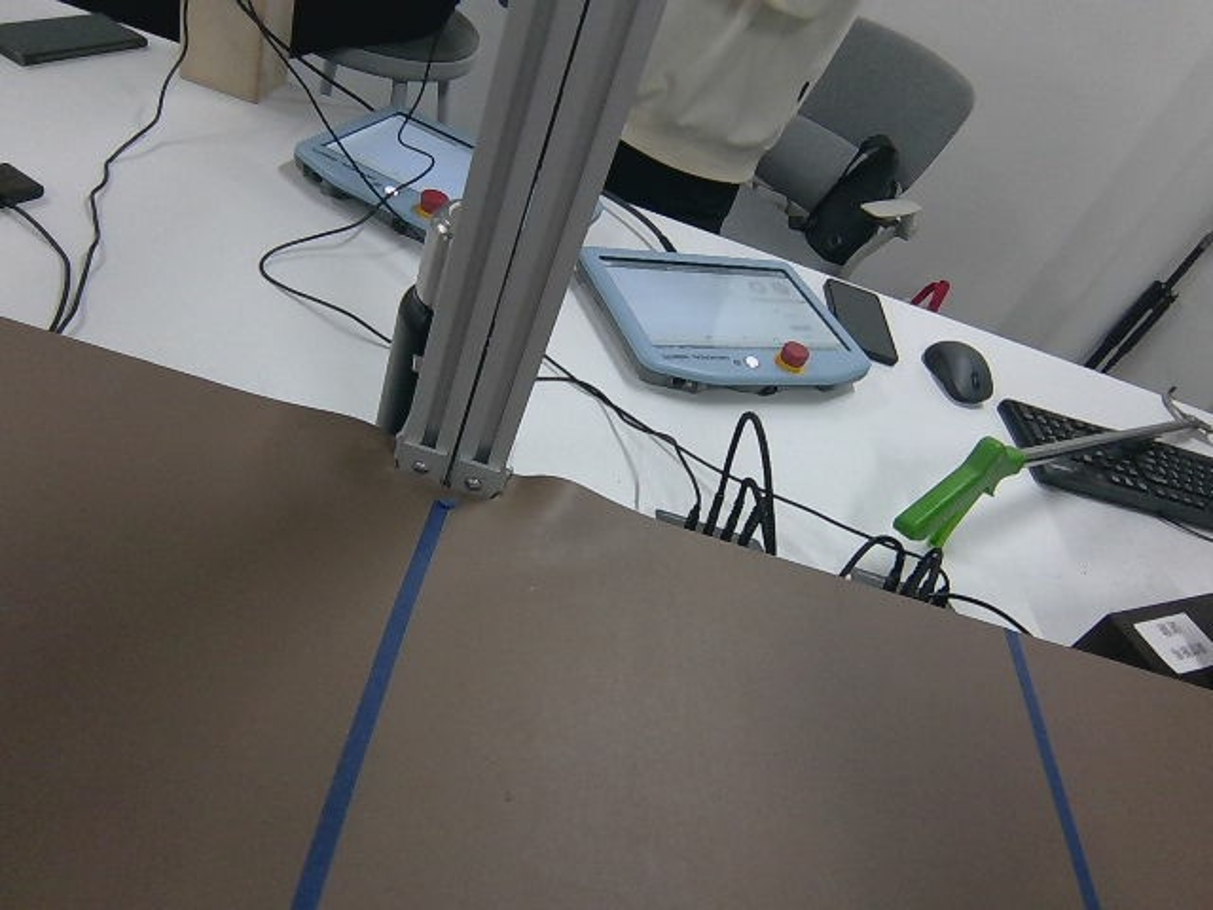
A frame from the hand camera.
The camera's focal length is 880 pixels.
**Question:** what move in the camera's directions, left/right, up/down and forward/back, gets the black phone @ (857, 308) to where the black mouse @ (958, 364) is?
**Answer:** right by 9.6 centimeters; down by 6.9 centimeters; back by 4.4 centimeters

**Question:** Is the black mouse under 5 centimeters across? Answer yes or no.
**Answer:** no

